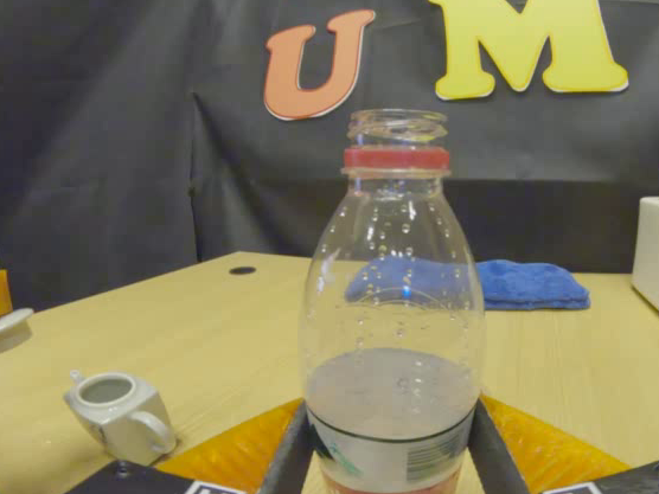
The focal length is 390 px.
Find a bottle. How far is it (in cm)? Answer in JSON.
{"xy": [389, 327], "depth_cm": 10.1}
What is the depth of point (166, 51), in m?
0.85
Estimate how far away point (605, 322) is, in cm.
40.9
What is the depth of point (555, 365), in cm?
32.8
